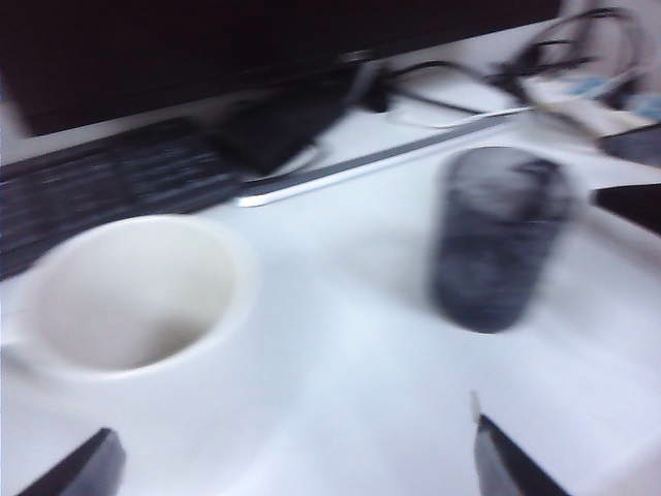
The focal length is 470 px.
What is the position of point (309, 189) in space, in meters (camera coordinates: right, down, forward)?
(-0.027, -0.054, 0.427)

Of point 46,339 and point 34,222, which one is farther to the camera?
point 34,222

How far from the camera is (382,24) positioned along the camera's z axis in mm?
418

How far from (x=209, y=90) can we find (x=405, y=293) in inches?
8.88

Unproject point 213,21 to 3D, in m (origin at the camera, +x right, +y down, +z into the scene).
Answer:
(-0.093, -0.168, 0.347)

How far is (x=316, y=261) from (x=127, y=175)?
179 millimetres

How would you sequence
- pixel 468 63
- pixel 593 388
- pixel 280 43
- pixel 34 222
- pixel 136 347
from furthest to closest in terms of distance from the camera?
pixel 468 63, pixel 280 43, pixel 34 222, pixel 593 388, pixel 136 347

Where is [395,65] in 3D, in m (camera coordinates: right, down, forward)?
(0.068, -0.225, 0.576)

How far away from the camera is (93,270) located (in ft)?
0.666

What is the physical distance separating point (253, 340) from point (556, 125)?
0.401 m

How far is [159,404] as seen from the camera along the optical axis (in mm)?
164

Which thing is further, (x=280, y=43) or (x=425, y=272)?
(x=280, y=43)

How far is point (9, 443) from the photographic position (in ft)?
0.841

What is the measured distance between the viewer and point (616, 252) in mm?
371

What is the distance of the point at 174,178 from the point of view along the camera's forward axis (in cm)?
39.1

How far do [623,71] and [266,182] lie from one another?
21.85 inches

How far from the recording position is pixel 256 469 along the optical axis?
24.7 centimetres

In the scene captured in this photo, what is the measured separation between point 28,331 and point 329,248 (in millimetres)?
232

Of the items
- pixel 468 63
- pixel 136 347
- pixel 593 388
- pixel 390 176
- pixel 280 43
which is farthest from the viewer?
pixel 468 63

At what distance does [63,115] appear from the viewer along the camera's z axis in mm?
339

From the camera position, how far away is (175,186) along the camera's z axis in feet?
1.256

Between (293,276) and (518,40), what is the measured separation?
0.526 m

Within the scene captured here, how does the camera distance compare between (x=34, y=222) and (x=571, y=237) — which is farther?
(x=571, y=237)
